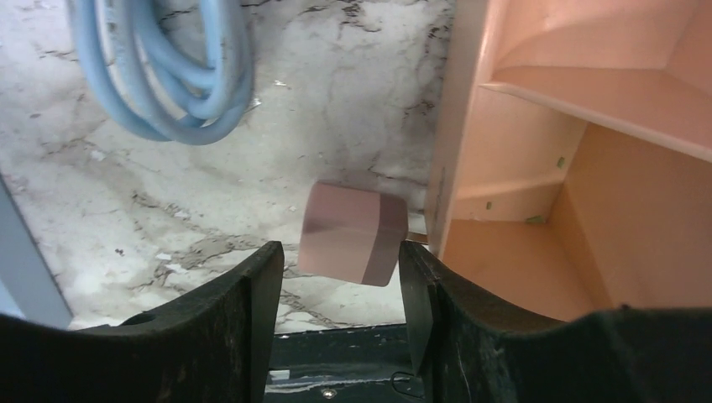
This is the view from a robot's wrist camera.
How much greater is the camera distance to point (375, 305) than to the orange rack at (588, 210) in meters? approx. 0.09 m
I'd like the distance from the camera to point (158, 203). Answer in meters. approx. 0.18 m
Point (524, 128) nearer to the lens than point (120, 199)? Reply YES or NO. YES
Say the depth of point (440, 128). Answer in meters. approx. 0.14 m
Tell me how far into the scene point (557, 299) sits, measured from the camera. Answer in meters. approx. 0.14 m
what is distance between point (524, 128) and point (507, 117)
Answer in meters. approx. 0.01 m
